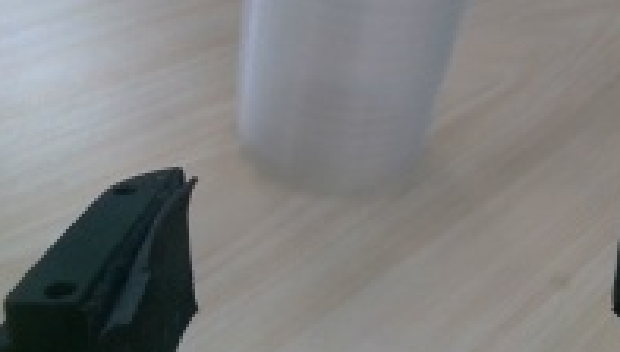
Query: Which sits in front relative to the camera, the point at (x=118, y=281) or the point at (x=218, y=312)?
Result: point at (x=118, y=281)
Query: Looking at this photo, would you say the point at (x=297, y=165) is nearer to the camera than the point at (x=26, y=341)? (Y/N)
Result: N
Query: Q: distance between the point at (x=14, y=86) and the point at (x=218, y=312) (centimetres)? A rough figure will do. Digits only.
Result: 13
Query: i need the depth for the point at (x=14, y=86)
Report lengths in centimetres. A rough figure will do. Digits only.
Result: 26
